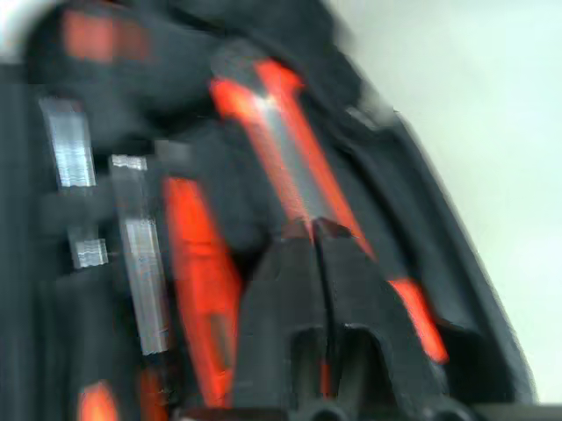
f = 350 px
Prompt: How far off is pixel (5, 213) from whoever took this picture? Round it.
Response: 5 inches

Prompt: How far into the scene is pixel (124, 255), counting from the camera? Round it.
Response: 5 inches

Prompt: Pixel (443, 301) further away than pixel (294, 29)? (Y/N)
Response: N

